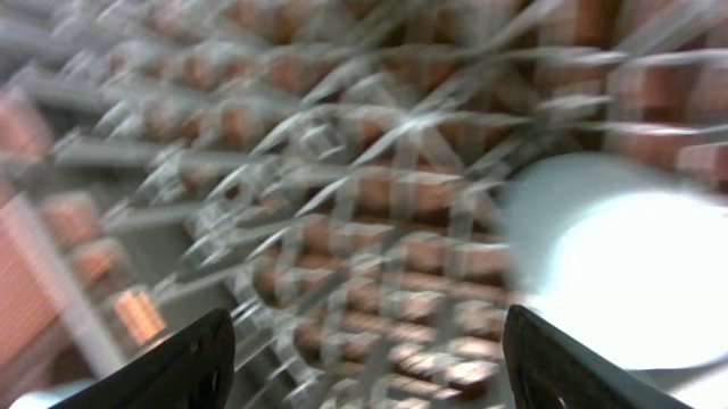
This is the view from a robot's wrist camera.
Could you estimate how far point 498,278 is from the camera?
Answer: 22.9 centimeters
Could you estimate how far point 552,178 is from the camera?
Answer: 19.4 centimeters
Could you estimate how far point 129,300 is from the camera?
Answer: 23.3 centimeters
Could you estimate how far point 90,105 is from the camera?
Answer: 30.3 centimeters
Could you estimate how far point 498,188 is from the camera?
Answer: 21.9 centimeters
